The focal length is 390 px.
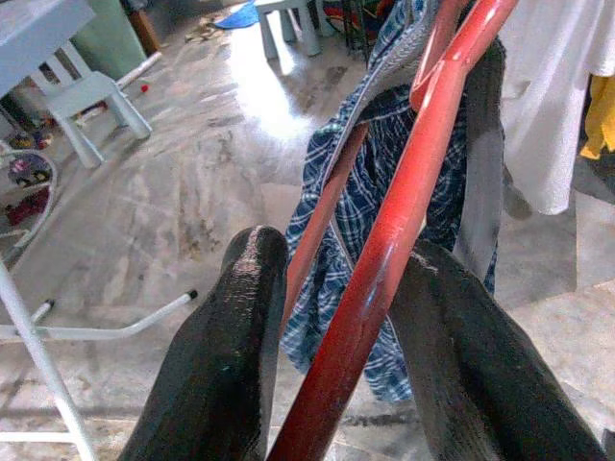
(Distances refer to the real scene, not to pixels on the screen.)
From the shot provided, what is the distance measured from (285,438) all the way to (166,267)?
3.990ft

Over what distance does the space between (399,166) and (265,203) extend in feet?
4.035

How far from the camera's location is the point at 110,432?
886 millimetres

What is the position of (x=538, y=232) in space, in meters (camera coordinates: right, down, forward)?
(0.590, 0.005, 1.001)

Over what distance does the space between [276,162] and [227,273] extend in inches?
55.72

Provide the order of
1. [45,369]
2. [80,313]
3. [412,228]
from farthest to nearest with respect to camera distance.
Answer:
1. [80,313]
2. [45,369]
3. [412,228]

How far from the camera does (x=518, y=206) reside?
3.521 ft

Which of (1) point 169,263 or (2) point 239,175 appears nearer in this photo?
(1) point 169,263

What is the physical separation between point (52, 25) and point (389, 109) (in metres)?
0.634

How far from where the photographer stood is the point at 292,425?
0.070 metres

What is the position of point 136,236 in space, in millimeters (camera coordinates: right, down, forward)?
(-595, 20, 1338)

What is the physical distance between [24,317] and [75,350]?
0.454 meters

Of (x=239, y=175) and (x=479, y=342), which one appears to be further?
(x=239, y=175)

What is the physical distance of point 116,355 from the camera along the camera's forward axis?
1.019 m

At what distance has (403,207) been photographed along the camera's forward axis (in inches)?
3.32

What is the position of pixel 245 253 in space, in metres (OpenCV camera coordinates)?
(-0.013, 0.005, 0.081)

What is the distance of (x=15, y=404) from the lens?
0.987 metres

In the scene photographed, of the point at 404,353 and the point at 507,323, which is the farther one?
the point at 404,353

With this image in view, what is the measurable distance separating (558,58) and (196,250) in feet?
3.399

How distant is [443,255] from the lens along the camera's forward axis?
8.1cm

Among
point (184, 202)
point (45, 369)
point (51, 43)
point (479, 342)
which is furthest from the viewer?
point (184, 202)

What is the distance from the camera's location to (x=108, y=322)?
43.48 inches

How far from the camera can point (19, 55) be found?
1.706 ft
